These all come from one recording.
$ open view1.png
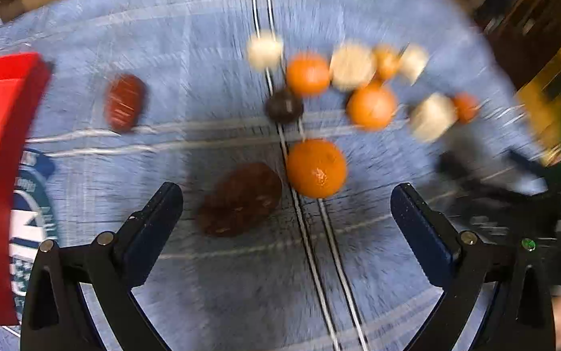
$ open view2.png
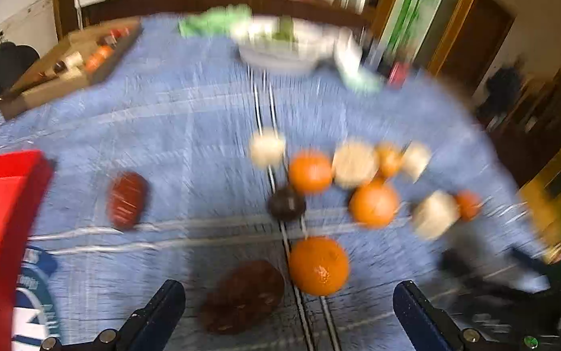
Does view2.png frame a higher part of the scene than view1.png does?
Yes.
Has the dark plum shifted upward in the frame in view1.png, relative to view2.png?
Yes.
